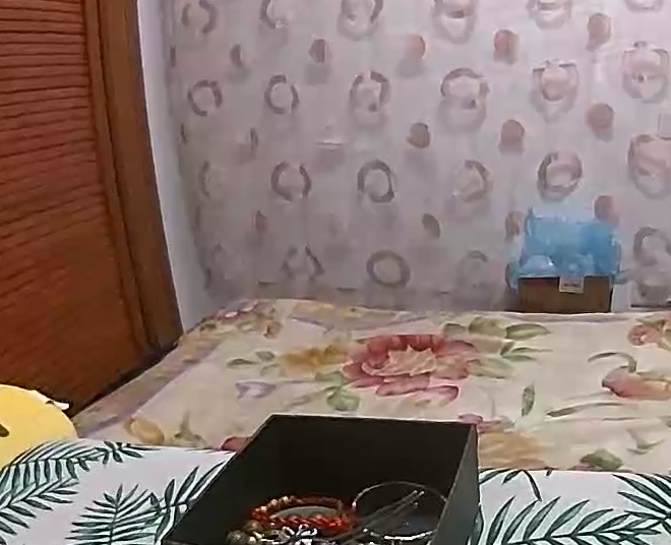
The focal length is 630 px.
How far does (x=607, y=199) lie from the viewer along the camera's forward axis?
1.980 meters

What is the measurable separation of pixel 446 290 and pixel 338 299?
0.413m

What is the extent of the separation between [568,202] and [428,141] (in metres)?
0.522

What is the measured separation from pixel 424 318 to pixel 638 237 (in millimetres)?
970

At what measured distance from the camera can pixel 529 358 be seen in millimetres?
1208

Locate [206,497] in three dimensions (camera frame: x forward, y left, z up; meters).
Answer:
(0.303, 0.069, -0.112)

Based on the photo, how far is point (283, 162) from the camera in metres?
2.295

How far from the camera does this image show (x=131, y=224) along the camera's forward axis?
1463mm

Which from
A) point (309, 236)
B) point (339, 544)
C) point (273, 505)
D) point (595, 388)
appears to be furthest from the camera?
point (309, 236)

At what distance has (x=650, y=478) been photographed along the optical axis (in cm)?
32.5

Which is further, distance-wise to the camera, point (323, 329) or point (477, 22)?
point (477, 22)

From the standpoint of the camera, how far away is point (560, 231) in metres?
2.014

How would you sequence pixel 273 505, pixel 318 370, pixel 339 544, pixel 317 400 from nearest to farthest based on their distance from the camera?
1. pixel 339 544
2. pixel 273 505
3. pixel 317 400
4. pixel 318 370

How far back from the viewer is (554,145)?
2006 millimetres

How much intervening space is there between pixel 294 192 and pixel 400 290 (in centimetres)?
53.2

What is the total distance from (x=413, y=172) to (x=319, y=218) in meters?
0.383

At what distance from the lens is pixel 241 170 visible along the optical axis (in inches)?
92.49

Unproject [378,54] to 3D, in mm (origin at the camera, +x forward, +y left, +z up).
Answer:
(2095, -129, 766)

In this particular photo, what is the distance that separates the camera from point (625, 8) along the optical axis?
70.65 inches

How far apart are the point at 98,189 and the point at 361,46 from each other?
1.135 meters

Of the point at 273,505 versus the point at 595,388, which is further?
the point at 595,388

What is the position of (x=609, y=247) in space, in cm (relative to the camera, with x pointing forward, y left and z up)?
(193.2, -89.3, 10.6)
